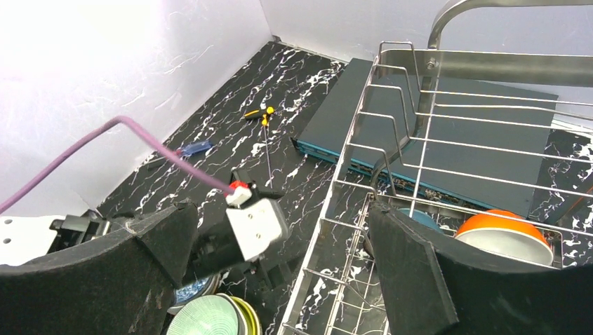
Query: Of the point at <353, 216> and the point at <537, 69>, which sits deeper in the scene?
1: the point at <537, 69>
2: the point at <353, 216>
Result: 2: the point at <353, 216>
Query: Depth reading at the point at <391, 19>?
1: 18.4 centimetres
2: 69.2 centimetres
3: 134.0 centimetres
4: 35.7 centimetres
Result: 2: 69.2 centimetres
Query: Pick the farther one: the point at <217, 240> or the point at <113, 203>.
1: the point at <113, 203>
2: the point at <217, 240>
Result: 1: the point at <113, 203>
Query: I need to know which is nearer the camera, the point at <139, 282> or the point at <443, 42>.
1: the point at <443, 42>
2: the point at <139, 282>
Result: 2: the point at <139, 282>
